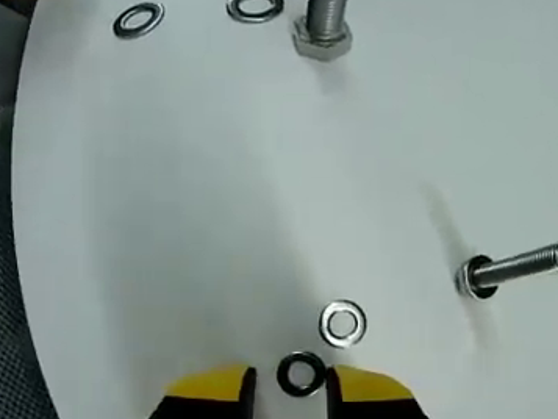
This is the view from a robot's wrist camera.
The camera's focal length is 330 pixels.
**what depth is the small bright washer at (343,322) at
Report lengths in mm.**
about 127 millimeters

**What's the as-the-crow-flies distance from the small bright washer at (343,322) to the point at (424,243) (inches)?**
about 2.0 inches

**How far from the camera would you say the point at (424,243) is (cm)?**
about 13.7 centimeters

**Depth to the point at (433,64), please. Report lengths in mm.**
about 170 millimeters

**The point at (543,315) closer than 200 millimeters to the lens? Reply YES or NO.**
YES

